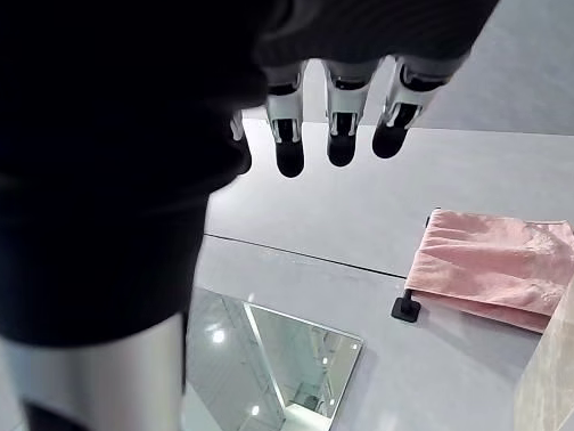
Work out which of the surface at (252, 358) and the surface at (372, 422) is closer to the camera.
Pretty sure it's the surface at (372, 422).
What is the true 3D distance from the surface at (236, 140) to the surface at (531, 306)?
Close to 82.7 centimetres.
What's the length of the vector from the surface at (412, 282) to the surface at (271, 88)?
~77.8 centimetres
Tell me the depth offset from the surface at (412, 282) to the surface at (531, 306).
That's about -12.7 centimetres.
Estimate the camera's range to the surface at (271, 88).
12.4 centimetres from the camera.
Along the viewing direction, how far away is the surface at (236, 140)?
Roughly 7.0 centimetres from the viewpoint.
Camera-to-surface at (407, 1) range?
6.9 centimetres or so.
